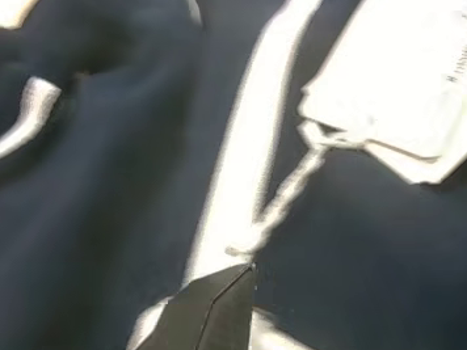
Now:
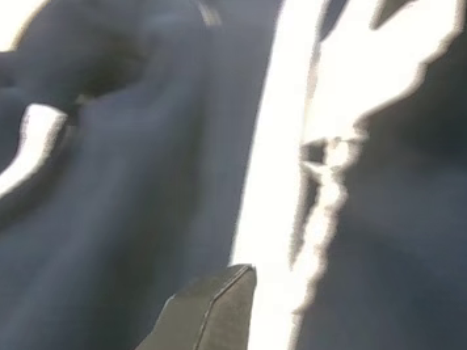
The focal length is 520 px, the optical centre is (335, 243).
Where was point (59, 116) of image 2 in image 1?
[55, 90]
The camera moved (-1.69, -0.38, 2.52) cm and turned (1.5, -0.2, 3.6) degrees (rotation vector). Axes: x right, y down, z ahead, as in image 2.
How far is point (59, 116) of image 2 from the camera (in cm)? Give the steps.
Match in image 1: (55, 90)
Lens distortion: too large to triangulate
Depth ≈ 20.2 cm
